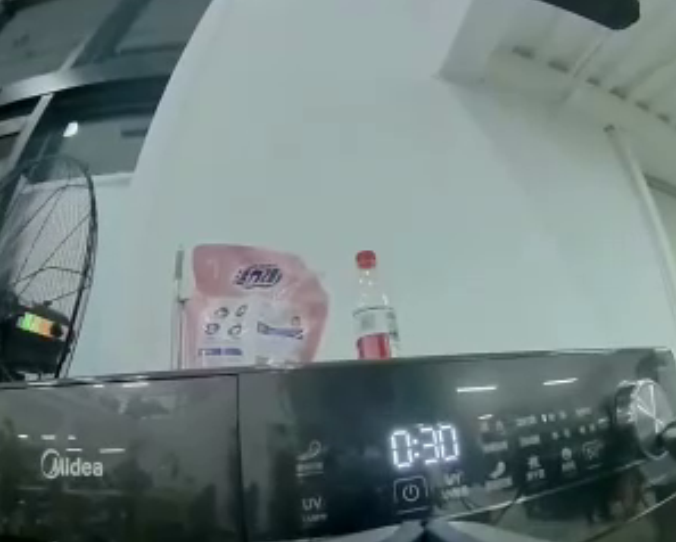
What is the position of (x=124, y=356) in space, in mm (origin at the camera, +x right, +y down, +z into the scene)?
(-591, 206, 883)

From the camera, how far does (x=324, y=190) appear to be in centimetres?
118.4

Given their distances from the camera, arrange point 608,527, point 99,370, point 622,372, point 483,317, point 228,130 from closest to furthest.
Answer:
point 608,527, point 622,372, point 99,370, point 483,317, point 228,130

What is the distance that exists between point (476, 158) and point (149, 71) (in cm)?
172.5

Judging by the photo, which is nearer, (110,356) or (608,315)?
(110,356)

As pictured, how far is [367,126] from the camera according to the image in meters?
1.343

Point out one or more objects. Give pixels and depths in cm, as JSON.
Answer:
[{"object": "pink pouch", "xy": [256, 308], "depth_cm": 51.0}, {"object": "red-capped bottle", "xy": [372, 308], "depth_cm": 47.4}]

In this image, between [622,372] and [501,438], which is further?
[622,372]

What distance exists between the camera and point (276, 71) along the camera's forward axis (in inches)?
56.73

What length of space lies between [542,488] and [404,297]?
2.921 ft

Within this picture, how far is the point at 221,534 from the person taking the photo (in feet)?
0.461

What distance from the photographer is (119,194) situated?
4.967 feet

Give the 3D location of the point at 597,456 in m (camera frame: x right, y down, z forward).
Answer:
(0.173, 0.122, 0.166)

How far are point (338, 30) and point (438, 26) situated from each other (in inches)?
19.11

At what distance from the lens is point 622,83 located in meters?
1.605

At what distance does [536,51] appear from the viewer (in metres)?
1.596

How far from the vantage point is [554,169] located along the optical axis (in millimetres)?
1419

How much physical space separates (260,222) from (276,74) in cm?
75.3
